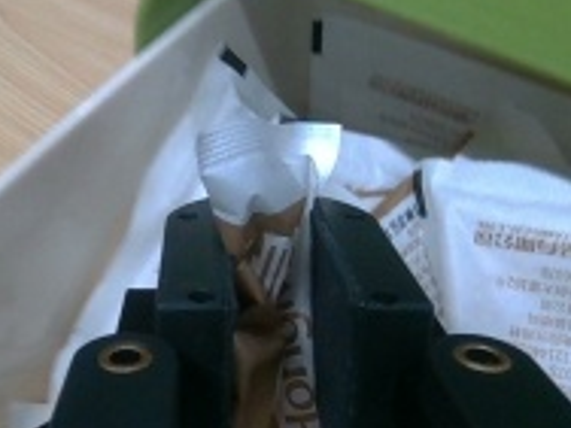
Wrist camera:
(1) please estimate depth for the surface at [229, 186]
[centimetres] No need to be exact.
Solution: About 10 centimetres.
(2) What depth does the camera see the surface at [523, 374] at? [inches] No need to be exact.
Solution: About 3 inches.
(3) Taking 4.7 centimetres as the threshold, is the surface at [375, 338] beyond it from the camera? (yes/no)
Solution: Yes.
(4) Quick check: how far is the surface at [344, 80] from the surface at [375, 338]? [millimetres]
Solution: About 102 millimetres.
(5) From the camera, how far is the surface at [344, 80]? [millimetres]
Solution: About 168 millimetres.
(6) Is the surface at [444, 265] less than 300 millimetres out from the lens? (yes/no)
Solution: Yes.
